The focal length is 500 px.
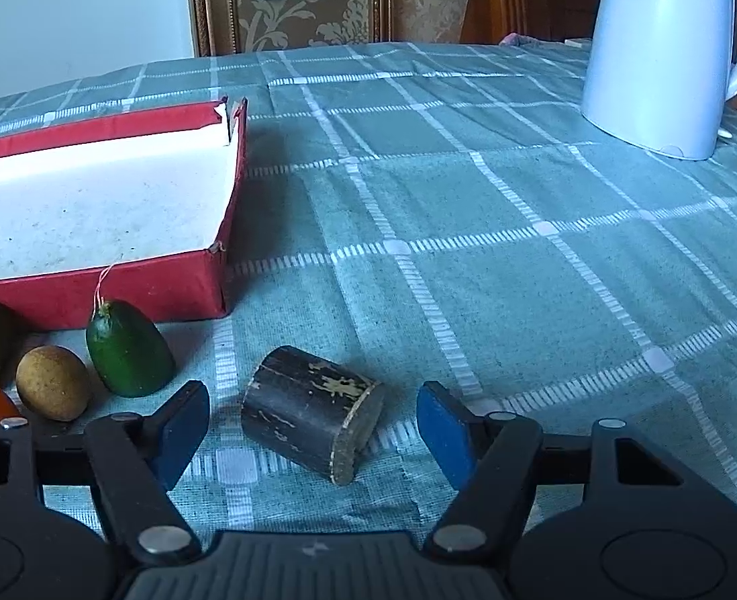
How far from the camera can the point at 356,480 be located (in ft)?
0.501

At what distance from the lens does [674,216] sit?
29.4 cm

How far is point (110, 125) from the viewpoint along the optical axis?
1.009 ft

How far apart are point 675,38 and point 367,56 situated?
361mm

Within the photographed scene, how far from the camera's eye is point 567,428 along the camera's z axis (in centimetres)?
16.9

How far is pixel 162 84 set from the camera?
0.481 metres

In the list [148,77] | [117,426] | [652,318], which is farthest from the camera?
[148,77]

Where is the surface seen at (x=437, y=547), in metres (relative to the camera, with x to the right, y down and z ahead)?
(0.009, 0.031, 0.058)

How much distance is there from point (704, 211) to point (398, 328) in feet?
0.864

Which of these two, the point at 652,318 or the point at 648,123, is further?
the point at 648,123

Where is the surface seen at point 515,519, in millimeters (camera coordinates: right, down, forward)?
(22, 32, 66)

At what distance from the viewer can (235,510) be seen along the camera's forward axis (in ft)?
0.464

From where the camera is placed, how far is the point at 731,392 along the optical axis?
17.8cm

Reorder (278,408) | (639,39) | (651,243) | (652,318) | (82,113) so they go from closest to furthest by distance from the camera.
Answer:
1. (278,408)
2. (652,318)
3. (651,243)
4. (639,39)
5. (82,113)

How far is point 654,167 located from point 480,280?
9.39 inches

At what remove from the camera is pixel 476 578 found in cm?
5.2

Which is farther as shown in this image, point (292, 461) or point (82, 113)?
point (82, 113)

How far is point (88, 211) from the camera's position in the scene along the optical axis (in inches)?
10.53

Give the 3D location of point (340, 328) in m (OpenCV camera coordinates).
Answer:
(-0.011, 0.012, 0.204)

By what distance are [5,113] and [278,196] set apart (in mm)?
441

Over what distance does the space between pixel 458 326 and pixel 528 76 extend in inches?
17.64

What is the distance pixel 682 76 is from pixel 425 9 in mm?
802

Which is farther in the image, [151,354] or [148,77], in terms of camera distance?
[148,77]
